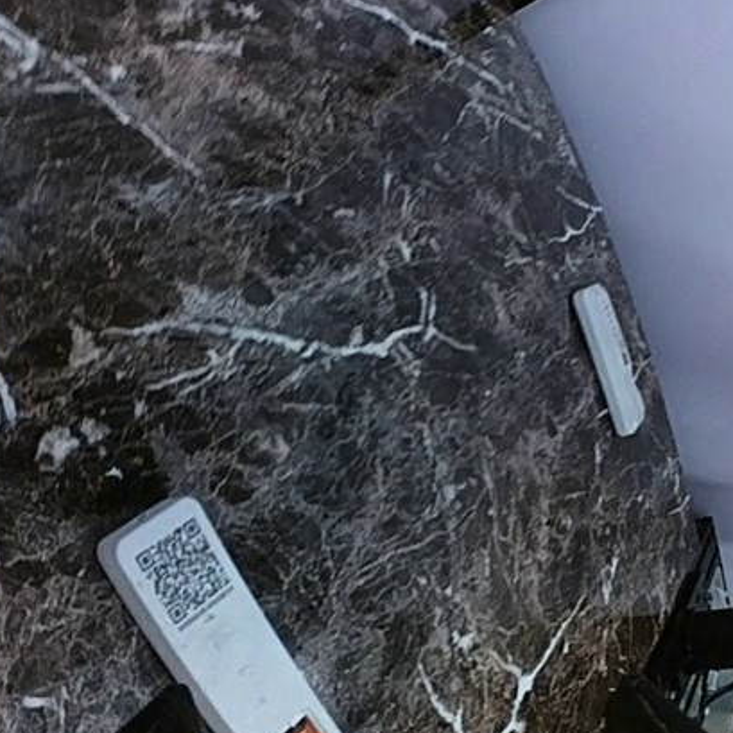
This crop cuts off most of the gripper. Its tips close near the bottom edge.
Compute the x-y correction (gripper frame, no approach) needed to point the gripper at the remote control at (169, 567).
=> left: 7.2 cm, then down: 3.5 cm
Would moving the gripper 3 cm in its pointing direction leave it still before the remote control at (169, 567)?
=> yes
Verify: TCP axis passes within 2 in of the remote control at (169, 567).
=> no
